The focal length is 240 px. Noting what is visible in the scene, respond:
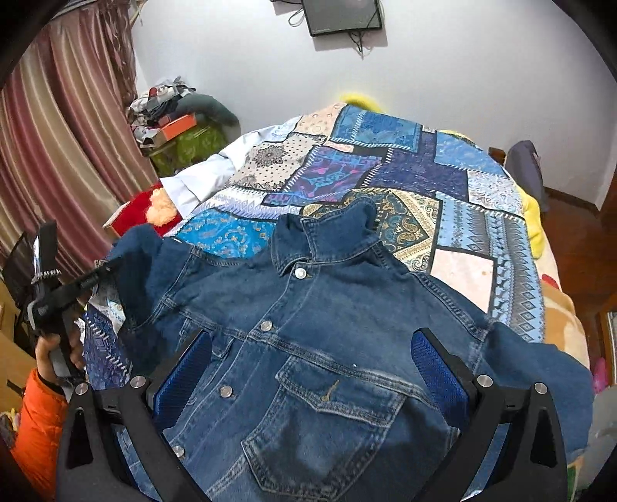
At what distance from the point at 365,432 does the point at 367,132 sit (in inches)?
27.65

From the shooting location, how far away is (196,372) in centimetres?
8.8

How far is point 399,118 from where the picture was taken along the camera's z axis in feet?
2.029

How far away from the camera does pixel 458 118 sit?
103.1 centimetres

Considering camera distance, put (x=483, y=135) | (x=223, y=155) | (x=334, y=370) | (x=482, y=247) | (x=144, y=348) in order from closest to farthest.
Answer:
(x=334, y=370) → (x=482, y=247) → (x=144, y=348) → (x=223, y=155) → (x=483, y=135)

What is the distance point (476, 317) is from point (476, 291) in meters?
0.042

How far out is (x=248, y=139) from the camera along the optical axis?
77.9 cm

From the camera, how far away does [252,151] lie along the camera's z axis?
27.01 inches

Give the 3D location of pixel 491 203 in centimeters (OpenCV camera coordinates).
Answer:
(34.5, -10.9, 34.6)

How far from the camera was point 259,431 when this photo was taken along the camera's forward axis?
0.192 meters

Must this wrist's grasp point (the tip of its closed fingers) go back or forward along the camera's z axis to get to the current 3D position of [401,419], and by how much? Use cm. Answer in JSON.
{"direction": "forward", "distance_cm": 4.2}

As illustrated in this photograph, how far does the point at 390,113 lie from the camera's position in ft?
3.902

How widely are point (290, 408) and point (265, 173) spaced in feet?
1.828

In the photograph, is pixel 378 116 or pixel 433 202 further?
pixel 378 116

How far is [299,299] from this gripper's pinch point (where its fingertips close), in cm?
20.3

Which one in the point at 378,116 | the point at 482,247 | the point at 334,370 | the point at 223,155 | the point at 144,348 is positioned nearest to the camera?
the point at 334,370

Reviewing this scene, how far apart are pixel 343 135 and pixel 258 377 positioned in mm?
647

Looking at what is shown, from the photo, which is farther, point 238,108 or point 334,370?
point 238,108

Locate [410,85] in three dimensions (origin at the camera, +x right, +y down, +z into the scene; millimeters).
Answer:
(573, -1005, 1000)

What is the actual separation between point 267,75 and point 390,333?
1.630 metres

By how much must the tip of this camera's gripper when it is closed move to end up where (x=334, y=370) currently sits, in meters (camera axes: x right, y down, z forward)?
(0.024, 0.080, 0.101)

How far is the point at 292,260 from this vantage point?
37.4cm

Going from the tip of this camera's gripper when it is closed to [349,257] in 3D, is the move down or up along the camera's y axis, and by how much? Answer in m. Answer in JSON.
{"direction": "up", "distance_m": 0.040}

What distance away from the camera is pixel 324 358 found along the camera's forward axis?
244mm

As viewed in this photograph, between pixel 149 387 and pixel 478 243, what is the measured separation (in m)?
0.380

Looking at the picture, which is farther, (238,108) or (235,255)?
(238,108)

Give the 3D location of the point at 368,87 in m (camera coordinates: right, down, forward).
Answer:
(0.343, -1.021, 1.103)
